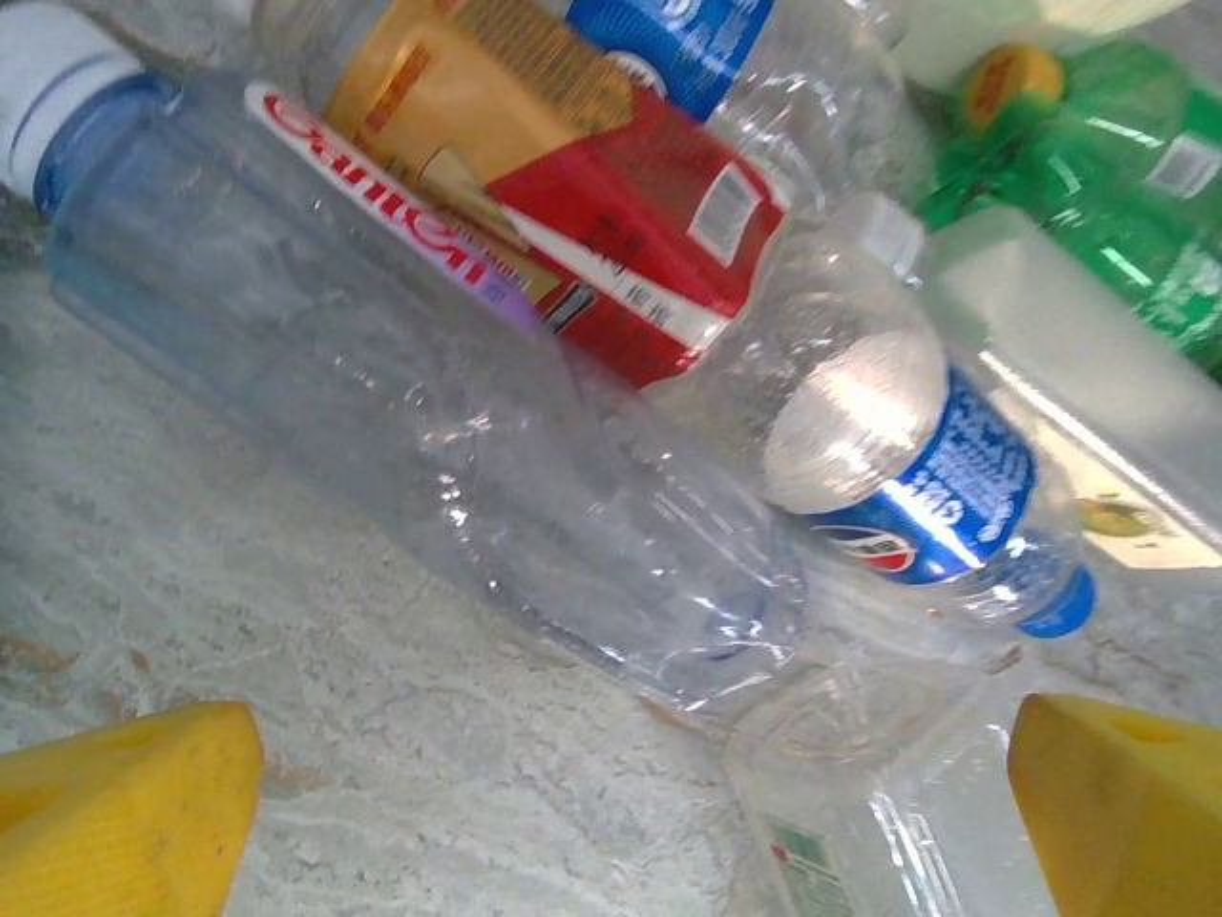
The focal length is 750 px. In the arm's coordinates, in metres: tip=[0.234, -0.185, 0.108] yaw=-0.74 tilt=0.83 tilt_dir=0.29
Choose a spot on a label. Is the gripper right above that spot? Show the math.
Label: at (936, 524)
Going straight down, the gripper lands at: (435, 697)
Gap right in the picture ≈ 0.106 m
Gap up in the picture ≈ 0.040 m
Picture right, in the arm's axes = (cos(yaw), sin(yaw)) = (cos(-0.74), sin(-0.74)) = (0.738, -0.674)
Picture up, in the arm's axes = (-sin(yaw), cos(yaw)) = (0.674, 0.738)
Move = gap right × picture right + gap up × picture up = 0.106 × (0.738, -0.674) + 0.040 × (0.674, 0.738) = (0.105, -0.042) m
Goal = tip + move = (0.234, -0.185) + (0.105, -0.042) = (0.339, -0.227) m
Length of the move = √(0.105² + (-0.042)²) = 0.113 m
Lined up (within 0.02 m)? 0.113 ≥ 0.02, so no
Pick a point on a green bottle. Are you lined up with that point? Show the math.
Green bottle: at (1100, 142)
Going straight down, the gripper lands at: (435, 697)
Gap right in the picture ≈ 0.194 m
Gap up in the picture ≈ 0.172 m
Picture right, in the arm's axes = (cos(yaw), sin(yaw)) = (cos(-0.74), sin(-0.74)) = (0.738, -0.674)
Picture up, in the arm's axes = (-sin(yaw), cos(yaw)) = (0.674, 0.738)
Move = gap right × picture right + gap up × picture up = 0.194 × (0.738, -0.674) + 0.172 × (0.674, 0.738) = (0.259, -0.004) m
Goal = tip + move = (0.234, -0.185) + (0.259, -0.004) = (0.493, -0.189) m
Length of the move = √(0.259² + (-0.004)²) = 0.259 m
Lined up (within 0.02 m)? 0.259 ≥ 0.02, so no
